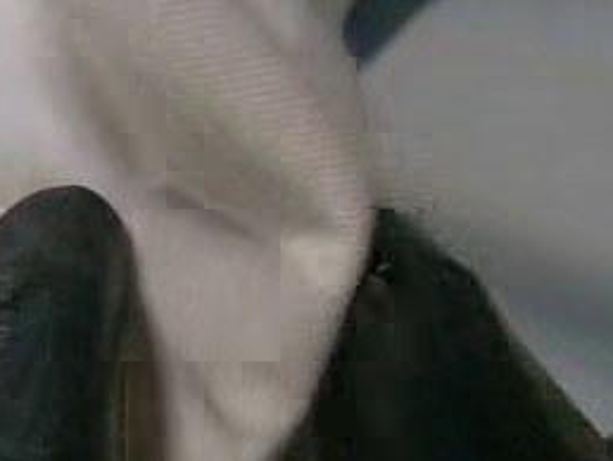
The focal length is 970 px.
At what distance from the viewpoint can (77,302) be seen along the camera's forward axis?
0.073 metres

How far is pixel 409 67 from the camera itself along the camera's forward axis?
0.148 metres

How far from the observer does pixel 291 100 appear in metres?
0.081

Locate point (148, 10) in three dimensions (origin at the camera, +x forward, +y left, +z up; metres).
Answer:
(0.081, 0.013, 0.019)

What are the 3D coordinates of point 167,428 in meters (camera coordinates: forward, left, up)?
(0.089, 0.013, -0.018)

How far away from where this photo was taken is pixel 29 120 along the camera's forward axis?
0.324ft

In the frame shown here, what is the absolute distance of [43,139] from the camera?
98 mm

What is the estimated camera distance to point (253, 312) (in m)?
0.085

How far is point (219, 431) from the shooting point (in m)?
0.087

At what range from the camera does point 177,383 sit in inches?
3.47

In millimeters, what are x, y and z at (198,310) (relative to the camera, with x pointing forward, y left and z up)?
(88, 10, -7)

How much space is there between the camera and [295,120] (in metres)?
0.081
